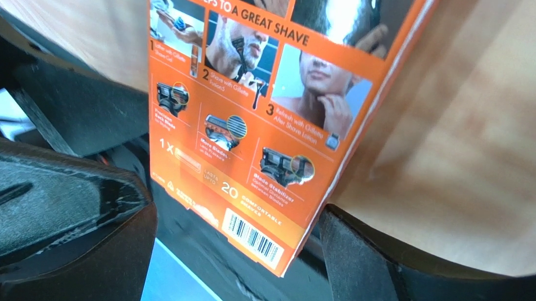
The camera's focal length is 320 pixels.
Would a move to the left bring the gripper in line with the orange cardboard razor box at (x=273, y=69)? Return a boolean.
False

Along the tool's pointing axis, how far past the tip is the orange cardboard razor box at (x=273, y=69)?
That'd be 0.5 in.

